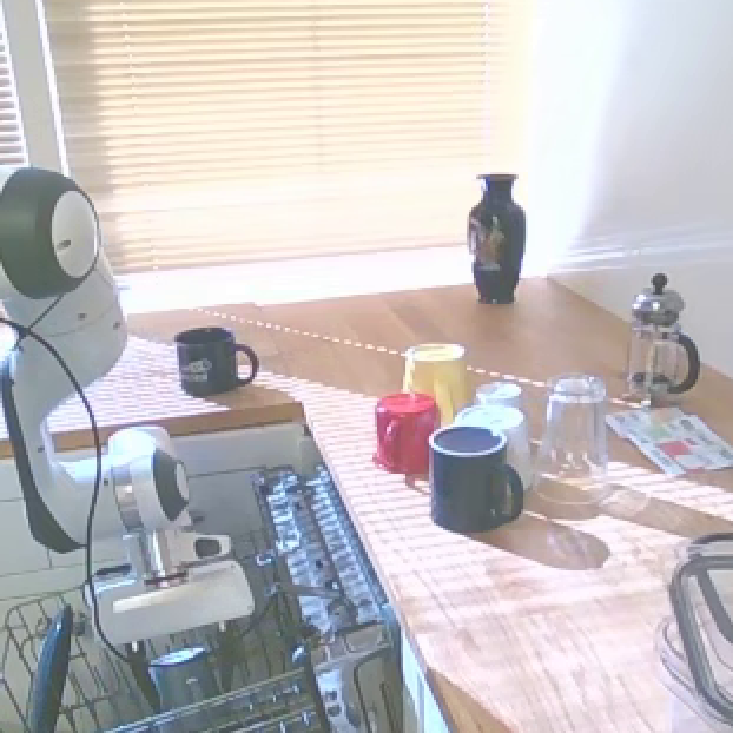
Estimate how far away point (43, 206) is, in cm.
70.0
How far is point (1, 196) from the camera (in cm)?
70.0
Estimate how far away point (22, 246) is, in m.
0.700
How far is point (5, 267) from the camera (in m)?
0.711
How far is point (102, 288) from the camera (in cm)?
87.2
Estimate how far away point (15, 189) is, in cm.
70.0
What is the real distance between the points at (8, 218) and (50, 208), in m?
0.032
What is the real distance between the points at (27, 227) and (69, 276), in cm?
5.3
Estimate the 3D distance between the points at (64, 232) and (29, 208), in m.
0.031
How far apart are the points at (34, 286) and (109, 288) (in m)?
0.160
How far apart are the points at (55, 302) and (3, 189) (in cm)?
15.7
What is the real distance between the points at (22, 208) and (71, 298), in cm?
16.0
